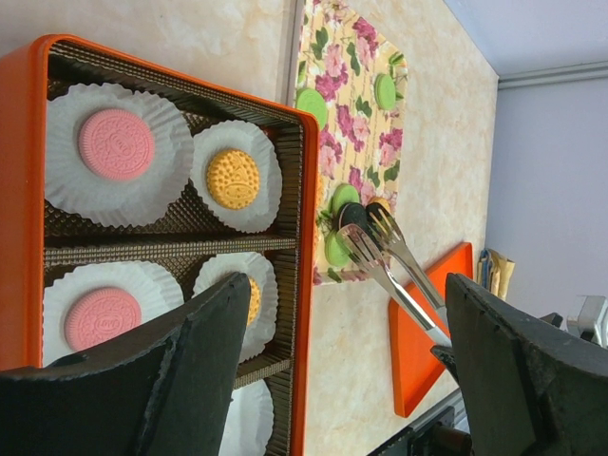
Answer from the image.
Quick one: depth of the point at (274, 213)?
About 14.3 in.

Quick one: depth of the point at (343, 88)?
About 17.9 in.

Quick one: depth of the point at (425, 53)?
About 24.1 in.

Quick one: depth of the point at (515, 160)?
About 37.2 in.

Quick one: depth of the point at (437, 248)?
About 27.6 in.

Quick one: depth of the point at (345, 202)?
About 18.3 in.

